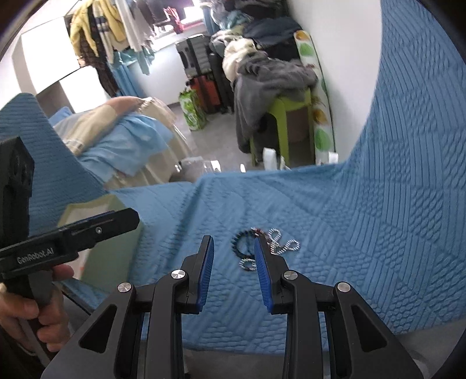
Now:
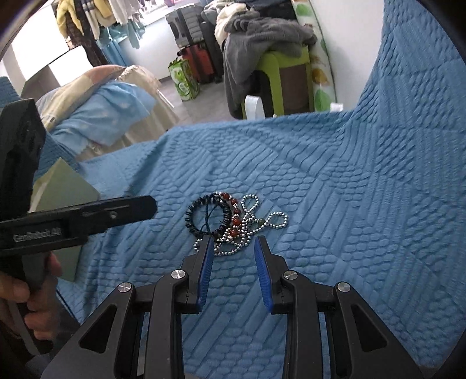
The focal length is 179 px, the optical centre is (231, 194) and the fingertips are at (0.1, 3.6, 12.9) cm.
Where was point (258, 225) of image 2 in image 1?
[280, 248]
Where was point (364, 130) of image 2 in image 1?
[351, 180]
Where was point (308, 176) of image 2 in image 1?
[311, 215]
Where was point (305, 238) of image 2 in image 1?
[310, 256]
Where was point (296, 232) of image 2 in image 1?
[305, 252]
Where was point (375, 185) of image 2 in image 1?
[357, 219]
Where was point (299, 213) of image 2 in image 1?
[306, 240]
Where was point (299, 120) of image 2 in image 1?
[305, 171]
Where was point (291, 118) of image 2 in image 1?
[299, 170]
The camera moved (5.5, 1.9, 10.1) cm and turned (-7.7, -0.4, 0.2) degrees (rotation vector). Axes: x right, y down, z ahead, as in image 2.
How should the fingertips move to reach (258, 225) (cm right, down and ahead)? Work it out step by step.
Same point in image 1: (280, 248)
Lens distortion: too large to triangulate
Depth ≈ 18.1 cm
Right of the camera = (x − centre x) × depth ÷ focal length = (258 − 231) × 18.1 ÷ 179 = 2.7 cm
Down from the camera = (y − centre y) × depth ÷ focal length = (225 − 194) × 18.1 ÷ 179 = 3.1 cm
From the fingertips = (right, down, depth) − fingertips = (2.7, 3.1, 18.1) − (0.1, 3.6, 12.9) = (2.6, -0.5, 5.2) cm
If I closed now, would that point be between the fingertips? no
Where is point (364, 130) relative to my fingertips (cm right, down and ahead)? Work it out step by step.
Same point in image 1: (351, 180)
Lens distortion: too large to triangulate
Depth ≈ 18.1 cm
Right of the camera ≈ 17.9 cm
Down from the camera ≈ -8.6 cm
From the fingertips = (right, down, depth) − fingertips = (17.9, -8.6, 18.1) − (0.1, 3.6, 12.9) = (17.8, -12.2, 5.2) cm
If I closed now, would that point be between the fingertips? no
